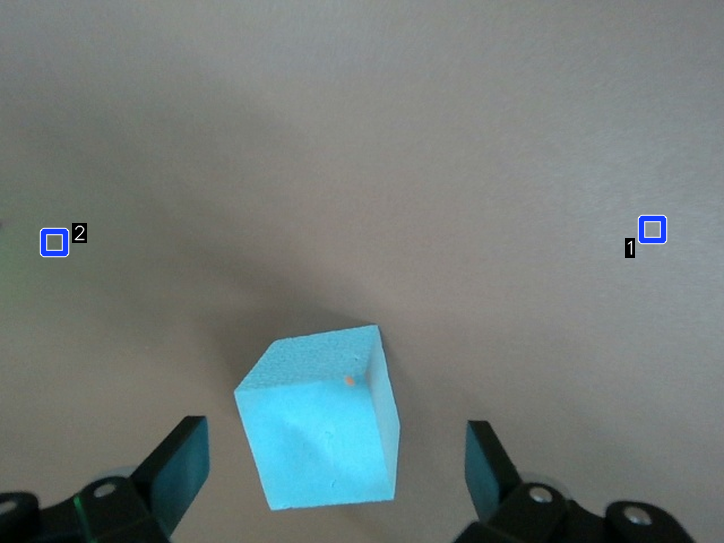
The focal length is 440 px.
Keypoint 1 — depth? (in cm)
20.6 centimeters

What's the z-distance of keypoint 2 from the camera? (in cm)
24.0 centimeters

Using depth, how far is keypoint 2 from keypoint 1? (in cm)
30.9 centimeters

